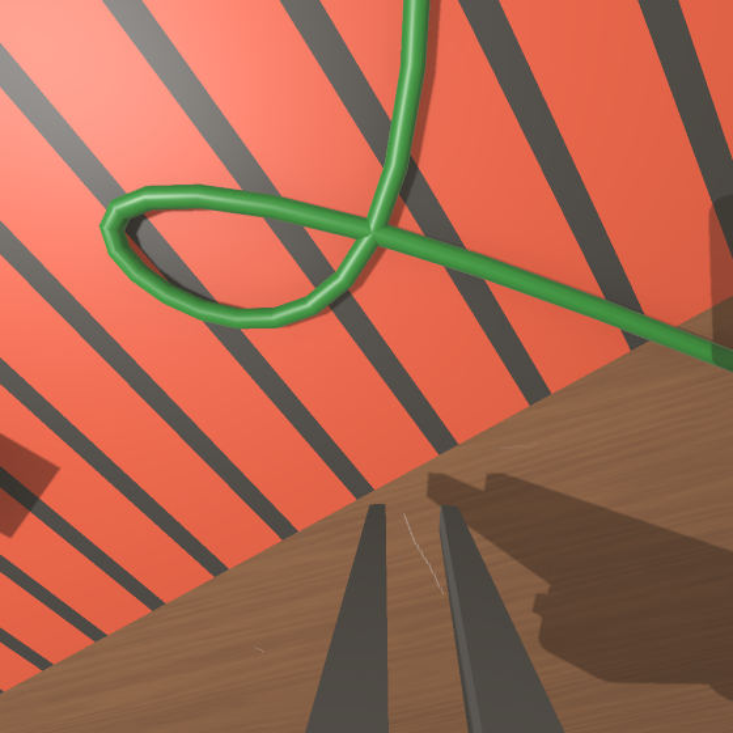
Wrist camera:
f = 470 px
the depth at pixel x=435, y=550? 179 mm
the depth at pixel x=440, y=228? 129 mm
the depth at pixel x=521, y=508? 170 mm
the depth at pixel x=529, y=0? 108 mm
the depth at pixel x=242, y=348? 145 mm
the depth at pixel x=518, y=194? 126 mm
